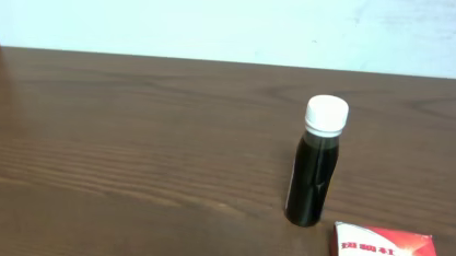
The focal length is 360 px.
- estimated width of the bottle at pixel (327, 107): 31 mm
- the bottle at pixel (327, 107) observed depth: 253 mm
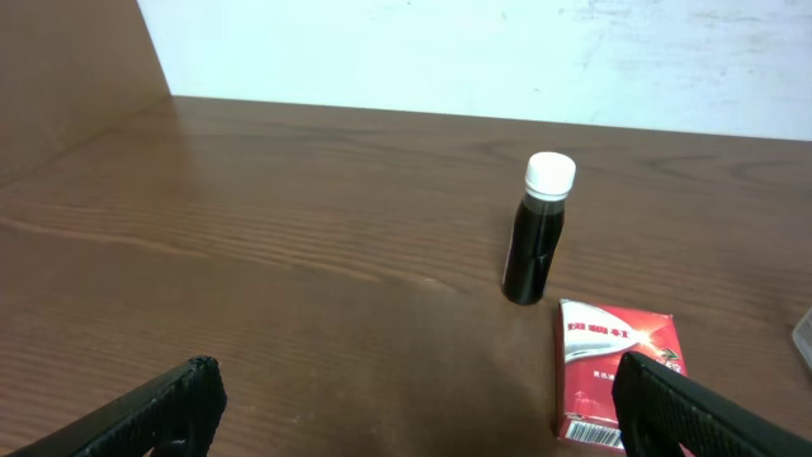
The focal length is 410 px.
- the red box at pixel (602, 330) observed depth: 257 mm
